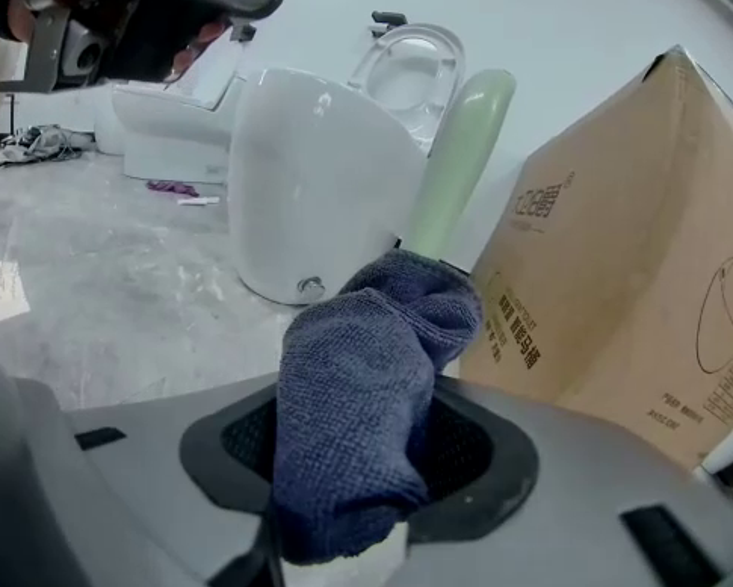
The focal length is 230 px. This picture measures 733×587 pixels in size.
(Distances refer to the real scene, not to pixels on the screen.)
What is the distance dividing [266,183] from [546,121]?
106.1 centimetres

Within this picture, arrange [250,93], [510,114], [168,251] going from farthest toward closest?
[510,114] → [168,251] → [250,93]

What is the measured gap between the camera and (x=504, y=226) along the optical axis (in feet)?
2.237

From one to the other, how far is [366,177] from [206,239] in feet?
1.636

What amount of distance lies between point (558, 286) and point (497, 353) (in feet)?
0.514

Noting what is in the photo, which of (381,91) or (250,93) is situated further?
(381,91)

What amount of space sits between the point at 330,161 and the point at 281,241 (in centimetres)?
16.4

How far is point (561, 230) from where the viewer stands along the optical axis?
11.96 inches

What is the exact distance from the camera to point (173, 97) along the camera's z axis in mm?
576

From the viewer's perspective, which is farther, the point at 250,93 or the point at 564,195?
the point at 564,195

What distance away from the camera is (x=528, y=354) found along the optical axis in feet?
0.939

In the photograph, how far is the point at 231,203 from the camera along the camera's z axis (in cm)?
37.3

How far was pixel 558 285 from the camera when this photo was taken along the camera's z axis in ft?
0.900

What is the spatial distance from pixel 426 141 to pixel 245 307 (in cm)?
66.0

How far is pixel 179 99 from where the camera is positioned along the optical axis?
1.972ft

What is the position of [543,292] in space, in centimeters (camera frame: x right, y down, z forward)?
(27.3, 0.6, 30.7)

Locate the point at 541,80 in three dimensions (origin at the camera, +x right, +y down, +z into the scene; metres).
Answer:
(0.734, -0.828, 0.554)

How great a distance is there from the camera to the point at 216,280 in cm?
44.7

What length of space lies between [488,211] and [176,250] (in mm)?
1085

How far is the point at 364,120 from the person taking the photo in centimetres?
28.8

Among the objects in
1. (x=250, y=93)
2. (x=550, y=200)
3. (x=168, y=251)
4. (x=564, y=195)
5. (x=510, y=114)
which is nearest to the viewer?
(x=250, y=93)

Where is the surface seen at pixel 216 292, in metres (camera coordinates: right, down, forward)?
(-0.304, 0.006, 0.418)

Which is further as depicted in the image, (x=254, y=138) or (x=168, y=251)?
(x=168, y=251)
